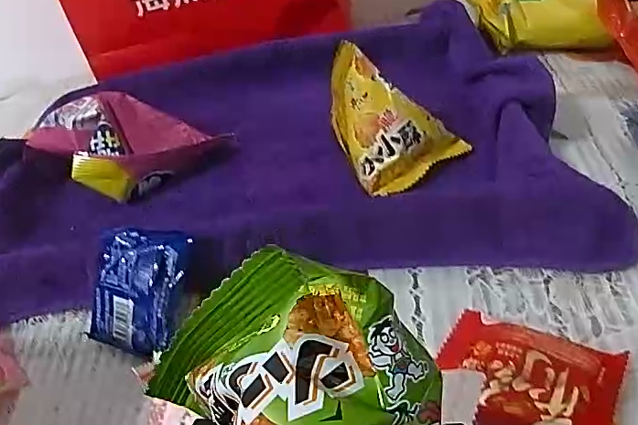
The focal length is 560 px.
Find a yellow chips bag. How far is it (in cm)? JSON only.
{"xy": [387, 133], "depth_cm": 28.3}
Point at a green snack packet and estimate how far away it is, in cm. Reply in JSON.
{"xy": [320, 394], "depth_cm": 9.6}
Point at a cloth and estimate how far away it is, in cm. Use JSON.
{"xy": [503, 204], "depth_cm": 23.8}
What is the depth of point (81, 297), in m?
0.279
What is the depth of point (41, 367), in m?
0.264
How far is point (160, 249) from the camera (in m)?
0.244
